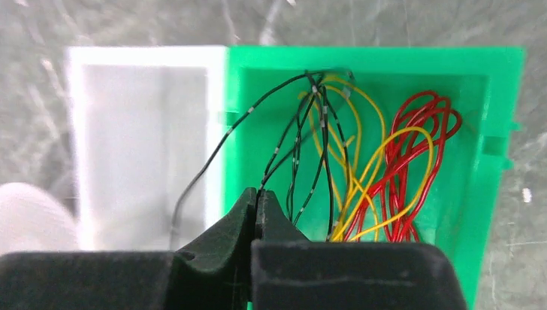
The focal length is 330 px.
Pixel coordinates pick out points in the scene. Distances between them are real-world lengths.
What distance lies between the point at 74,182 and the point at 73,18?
6.60 inches

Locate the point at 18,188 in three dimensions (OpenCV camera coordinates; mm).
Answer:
(-220, 29, 277)

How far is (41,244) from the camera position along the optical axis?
27.8cm

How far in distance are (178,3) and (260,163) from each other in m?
0.161

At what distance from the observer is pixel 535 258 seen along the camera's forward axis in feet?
0.605

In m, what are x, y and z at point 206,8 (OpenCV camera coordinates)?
(-0.051, -0.112, 0.249)

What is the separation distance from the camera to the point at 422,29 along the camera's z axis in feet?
0.626

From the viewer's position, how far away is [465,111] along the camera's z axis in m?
0.157

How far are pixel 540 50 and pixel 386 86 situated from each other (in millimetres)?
78

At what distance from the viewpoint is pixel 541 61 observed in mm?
170

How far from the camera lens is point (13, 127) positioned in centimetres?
38.5

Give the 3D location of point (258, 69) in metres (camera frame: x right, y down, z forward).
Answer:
(-0.007, -0.041, 0.157)

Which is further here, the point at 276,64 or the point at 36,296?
the point at 276,64

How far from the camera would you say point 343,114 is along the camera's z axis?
0.211m

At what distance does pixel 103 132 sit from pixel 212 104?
105 mm

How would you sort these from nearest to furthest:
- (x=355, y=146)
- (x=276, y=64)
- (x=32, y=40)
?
(x=276, y=64), (x=355, y=146), (x=32, y=40)

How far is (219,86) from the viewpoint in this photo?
16.4 cm

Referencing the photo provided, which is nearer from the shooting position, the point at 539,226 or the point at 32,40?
the point at 539,226

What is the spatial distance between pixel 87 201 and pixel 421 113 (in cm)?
22.4

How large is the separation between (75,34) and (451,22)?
1.062ft

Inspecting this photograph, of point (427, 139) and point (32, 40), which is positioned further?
point (32, 40)

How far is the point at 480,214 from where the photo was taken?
12.5 centimetres

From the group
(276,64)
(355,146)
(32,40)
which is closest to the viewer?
(276,64)
